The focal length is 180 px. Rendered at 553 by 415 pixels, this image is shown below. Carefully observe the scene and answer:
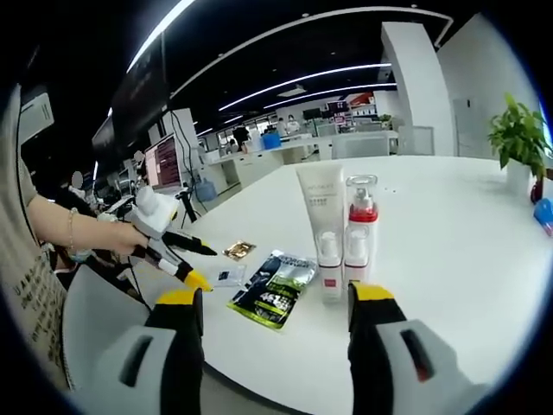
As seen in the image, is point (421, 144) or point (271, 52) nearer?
point (421, 144)

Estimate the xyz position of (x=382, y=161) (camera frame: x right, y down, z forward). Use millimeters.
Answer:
(587, -250, 846)

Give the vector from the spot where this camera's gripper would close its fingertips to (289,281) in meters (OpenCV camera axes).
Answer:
(0.013, 0.072, 0.165)

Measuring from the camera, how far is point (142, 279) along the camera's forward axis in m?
0.38

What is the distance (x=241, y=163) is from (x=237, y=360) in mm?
3124

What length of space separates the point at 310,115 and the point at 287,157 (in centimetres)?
266.1

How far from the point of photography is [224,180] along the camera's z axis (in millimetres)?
3905

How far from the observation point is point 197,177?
12.331 feet

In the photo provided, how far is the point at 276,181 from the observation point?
0.93 m

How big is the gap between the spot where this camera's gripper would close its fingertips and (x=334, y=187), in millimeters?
133

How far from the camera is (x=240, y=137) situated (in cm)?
385.9

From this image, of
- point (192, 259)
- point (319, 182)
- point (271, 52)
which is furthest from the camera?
point (271, 52)

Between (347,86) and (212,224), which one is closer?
(212,224)

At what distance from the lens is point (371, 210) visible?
195mm

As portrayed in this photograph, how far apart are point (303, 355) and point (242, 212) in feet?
1.78

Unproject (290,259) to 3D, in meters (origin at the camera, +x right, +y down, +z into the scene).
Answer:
(0.032, 0.104, 0.349)

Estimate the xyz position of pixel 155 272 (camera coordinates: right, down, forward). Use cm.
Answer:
(-33.1, 18.3, 40.4)

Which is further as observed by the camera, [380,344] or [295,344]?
[295,344]

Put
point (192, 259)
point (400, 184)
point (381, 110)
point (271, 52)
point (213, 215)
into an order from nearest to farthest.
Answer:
point (192, 259) → point (400, 184) → point (213, 215) → point (271, 52) → point (381, 110)

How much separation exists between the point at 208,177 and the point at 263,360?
12.603 feet

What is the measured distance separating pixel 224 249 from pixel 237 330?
251 millimetres

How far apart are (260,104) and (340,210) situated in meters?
5.77

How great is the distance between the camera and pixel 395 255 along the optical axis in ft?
0.90

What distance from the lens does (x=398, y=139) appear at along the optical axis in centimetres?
144.0

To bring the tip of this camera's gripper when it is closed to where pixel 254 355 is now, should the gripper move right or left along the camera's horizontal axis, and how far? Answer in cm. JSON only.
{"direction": "left", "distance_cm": 3.8}

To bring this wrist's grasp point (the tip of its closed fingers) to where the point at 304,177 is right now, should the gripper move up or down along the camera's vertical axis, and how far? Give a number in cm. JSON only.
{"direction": "up", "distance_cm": 9.2}

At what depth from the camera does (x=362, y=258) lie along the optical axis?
0.18 m
